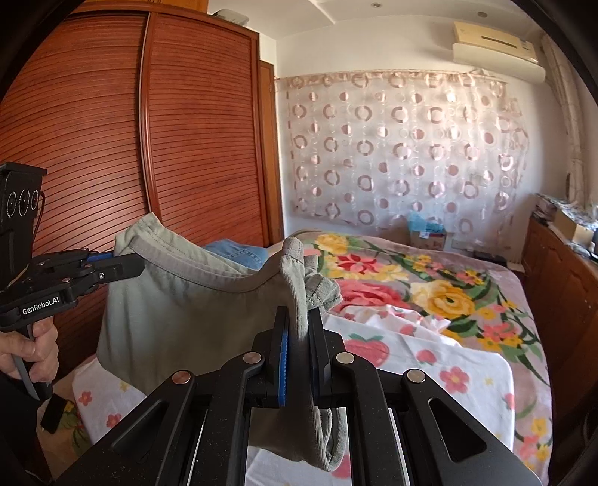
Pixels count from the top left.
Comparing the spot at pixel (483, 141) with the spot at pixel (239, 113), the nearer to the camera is the spot at pixel (239, 113).
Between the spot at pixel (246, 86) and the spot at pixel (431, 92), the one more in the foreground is the spot at pixel (246, 86).
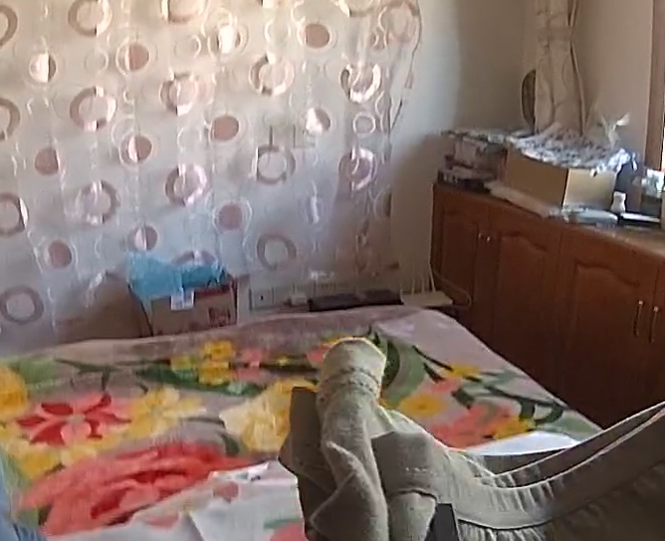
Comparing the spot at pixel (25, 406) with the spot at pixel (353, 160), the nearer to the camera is the spot at pixel (25, 406).
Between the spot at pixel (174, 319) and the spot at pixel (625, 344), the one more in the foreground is the spot at pixel (625, 344).
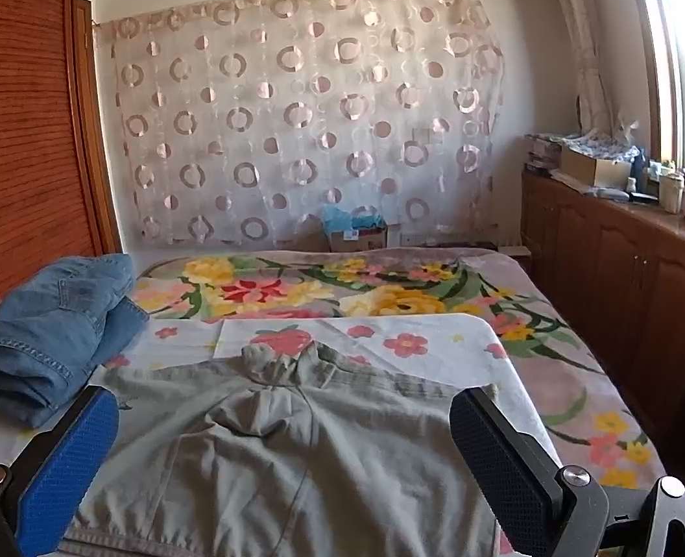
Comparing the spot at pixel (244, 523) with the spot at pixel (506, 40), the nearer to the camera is the spot at pixel (244, 523).
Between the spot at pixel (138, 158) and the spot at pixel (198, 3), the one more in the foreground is the spot at pixel (198, 3).
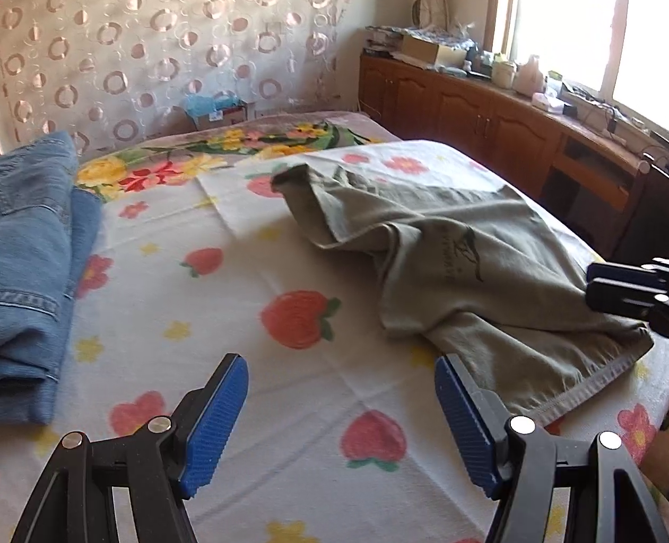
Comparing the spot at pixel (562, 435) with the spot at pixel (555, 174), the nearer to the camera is the spot at pixel (562, 435).
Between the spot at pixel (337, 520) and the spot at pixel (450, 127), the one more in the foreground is the spot at pixel (337, 520).
